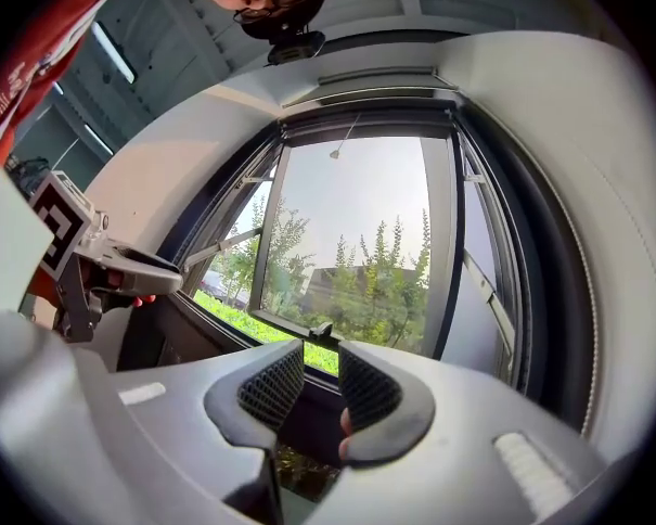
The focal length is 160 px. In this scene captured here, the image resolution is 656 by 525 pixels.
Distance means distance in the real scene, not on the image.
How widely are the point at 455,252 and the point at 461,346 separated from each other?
24.7cm

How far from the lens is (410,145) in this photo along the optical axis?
477 mm

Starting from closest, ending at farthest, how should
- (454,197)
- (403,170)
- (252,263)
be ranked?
(454,197) → (403,170) → (252,263)

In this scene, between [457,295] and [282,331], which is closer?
[457,295]

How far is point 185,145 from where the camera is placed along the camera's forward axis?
29.9 cm

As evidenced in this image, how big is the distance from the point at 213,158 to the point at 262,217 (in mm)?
285

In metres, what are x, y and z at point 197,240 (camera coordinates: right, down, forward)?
(-0.360, -0.062, 0.380)

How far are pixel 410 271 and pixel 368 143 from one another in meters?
0.48

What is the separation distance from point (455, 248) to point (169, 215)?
2.514ft

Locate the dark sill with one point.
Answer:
(300,422)

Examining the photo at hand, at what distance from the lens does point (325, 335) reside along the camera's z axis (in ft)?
1.67

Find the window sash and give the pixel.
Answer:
(354,255)

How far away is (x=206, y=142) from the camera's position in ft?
1.15

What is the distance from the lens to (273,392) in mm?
76

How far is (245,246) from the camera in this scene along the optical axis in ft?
1.90

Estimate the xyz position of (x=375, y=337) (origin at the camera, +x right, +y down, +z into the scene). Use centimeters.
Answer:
(15.3, 23.9, 49.0)

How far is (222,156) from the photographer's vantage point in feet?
1.38

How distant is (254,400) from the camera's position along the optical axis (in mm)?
63

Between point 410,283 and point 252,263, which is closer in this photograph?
point 410,283
